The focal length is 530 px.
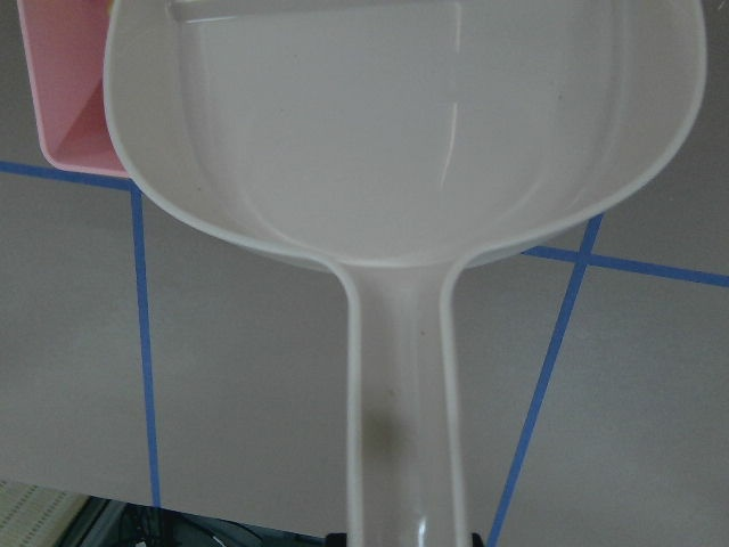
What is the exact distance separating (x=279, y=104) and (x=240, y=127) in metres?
0.020

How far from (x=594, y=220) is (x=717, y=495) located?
330 mm

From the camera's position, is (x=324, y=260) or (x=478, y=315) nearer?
(x=324, y=260)

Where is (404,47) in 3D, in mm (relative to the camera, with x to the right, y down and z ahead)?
(18, -101, 234)

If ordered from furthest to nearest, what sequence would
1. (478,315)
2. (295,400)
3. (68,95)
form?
(295,400) → (478,315) → (68,95)

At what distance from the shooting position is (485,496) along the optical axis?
1.859 ft

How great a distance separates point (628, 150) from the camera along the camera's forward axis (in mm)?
189

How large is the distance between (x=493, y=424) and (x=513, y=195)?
0.366m

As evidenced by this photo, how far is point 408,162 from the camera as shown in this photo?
22.4 centimetres

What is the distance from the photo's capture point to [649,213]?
1.394ft

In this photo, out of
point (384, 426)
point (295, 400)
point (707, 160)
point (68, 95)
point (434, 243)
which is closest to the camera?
point (384, 426)

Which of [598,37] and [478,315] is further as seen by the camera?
[478,315]

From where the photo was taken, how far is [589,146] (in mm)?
207

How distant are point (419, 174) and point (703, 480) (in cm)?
50.0

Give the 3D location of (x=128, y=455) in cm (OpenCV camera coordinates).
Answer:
(-27.1, 20.4, 60.5)

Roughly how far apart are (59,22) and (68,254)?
9.02 inches

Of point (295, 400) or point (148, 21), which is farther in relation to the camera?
point (295, 400)

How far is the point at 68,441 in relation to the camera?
1.990ft

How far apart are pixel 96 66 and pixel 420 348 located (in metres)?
0.367

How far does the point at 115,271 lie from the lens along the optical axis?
1.664ft

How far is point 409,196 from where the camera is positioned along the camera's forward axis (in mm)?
219

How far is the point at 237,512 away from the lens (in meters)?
0.622

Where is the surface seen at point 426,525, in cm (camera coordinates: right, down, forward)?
(1.6, 6.4, 13.6)
